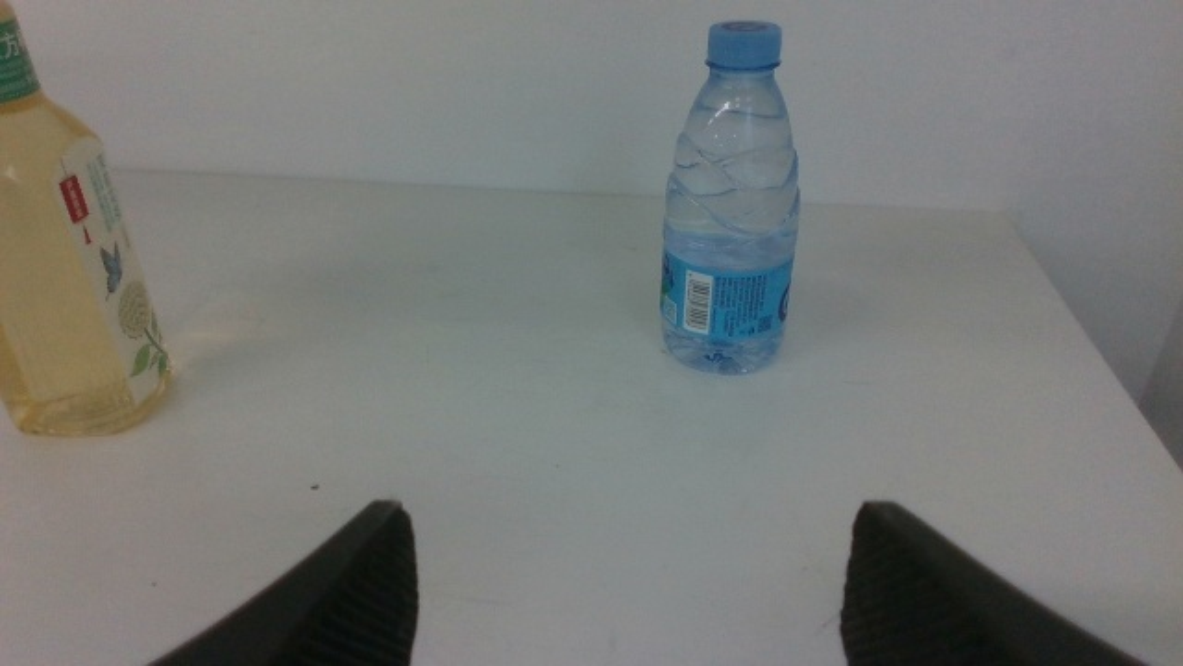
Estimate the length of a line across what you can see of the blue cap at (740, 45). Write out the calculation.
Actual size ≈ 3.0 cm
Edge pixels: (708, 45), (780, 45)
Size in pixels = 780 − 708 = 72 px
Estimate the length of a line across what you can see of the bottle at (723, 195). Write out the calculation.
Actual size ≈ 6.1 cm
Edge pixels: (666, 192), (799, 201)
Size in pixels = √((799 − 666)² + (201 − 192)²) = 133 px
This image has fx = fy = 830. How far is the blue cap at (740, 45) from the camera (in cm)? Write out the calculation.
Distance = focal length × actual size / size in pixels = 830 × 3.0 / 72 = 34.6 cm
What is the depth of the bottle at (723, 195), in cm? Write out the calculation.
Distance = focal length × actual size / size in pixels = 830 × 6.1 / 133 = 38.1 cm
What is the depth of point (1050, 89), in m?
0.563
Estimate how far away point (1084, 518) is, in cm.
33.2
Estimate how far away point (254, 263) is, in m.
0.542
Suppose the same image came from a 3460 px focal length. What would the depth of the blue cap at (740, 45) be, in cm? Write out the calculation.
Distance = focal length × actual size / size in pixels = 3460 × 3.0 / 72 = 144.2 cm
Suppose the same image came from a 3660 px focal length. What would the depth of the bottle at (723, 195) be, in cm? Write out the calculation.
Distance = focal length × actual size / size in pixels = 3660 × 6.1 / 133 = 167.9 cm
